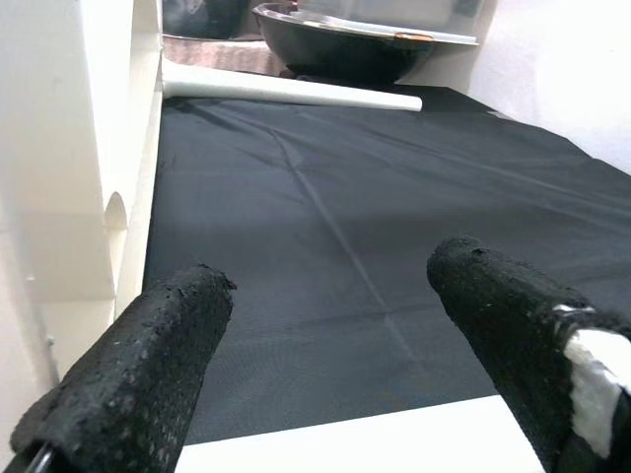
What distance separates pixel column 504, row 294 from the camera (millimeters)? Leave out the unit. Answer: 75
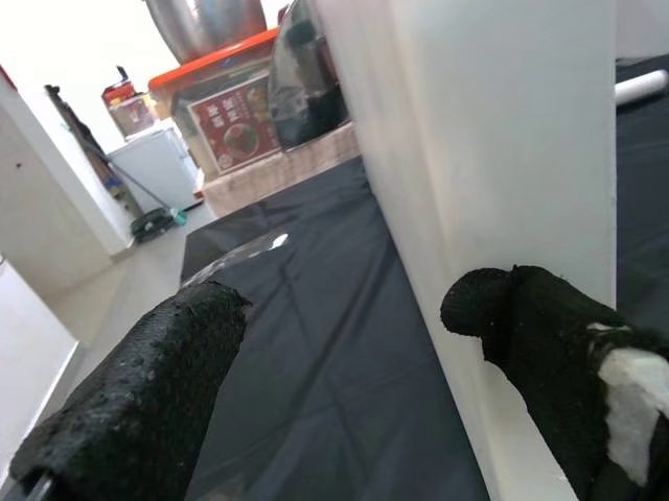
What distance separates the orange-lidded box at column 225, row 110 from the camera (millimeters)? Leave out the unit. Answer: 1027
